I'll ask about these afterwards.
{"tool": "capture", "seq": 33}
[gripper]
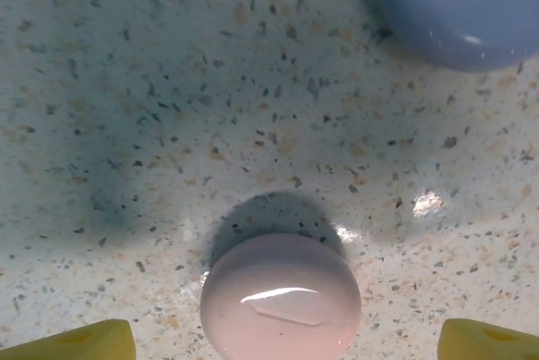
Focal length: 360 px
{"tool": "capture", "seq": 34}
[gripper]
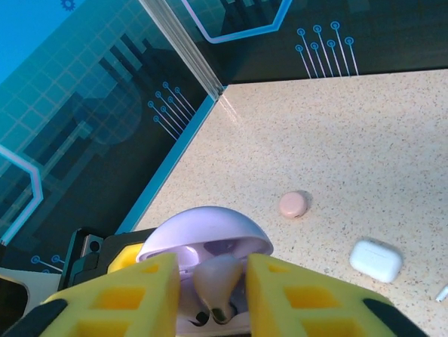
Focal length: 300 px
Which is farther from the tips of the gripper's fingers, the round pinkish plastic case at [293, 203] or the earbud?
The round pinkish plastic case.

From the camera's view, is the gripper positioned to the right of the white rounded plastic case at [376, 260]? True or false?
False.

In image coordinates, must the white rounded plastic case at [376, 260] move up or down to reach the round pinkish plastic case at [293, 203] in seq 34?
Up.

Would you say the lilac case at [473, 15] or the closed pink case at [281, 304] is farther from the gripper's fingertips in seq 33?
The lilac case.

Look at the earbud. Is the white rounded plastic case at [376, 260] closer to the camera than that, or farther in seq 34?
Farther.

